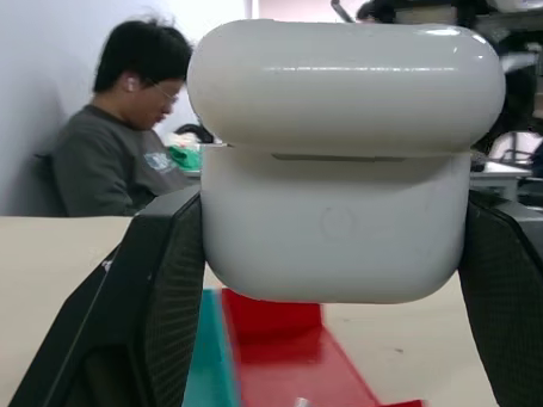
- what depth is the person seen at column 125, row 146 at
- 962 millimeters
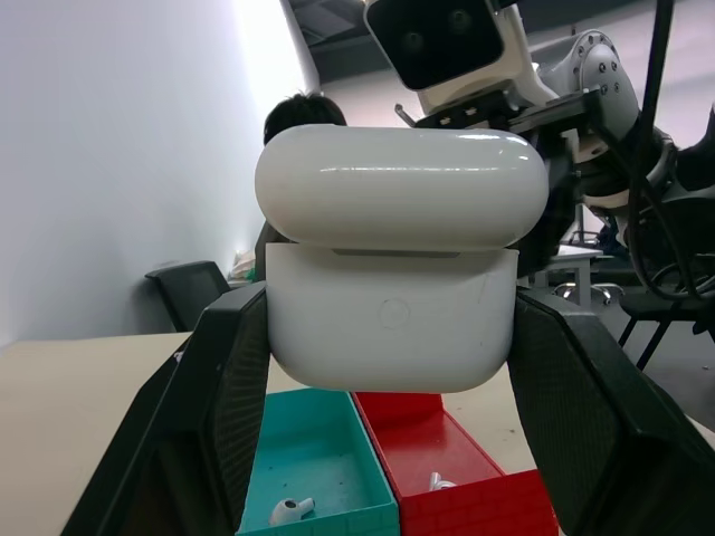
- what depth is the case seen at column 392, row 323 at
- 85 millimeters
